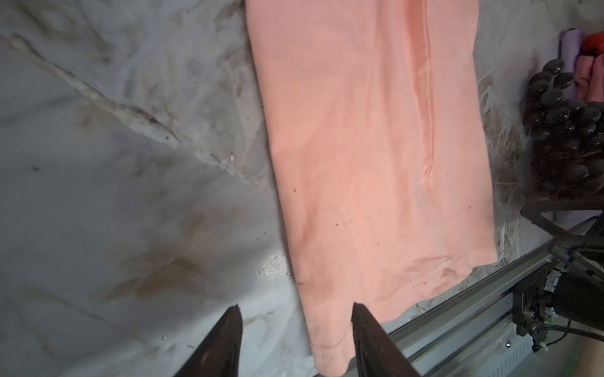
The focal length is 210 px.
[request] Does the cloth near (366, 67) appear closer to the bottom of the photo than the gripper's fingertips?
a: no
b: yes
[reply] a
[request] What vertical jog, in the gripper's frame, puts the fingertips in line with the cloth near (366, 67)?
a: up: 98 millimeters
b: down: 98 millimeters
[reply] a
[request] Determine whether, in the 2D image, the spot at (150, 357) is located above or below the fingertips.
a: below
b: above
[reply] a
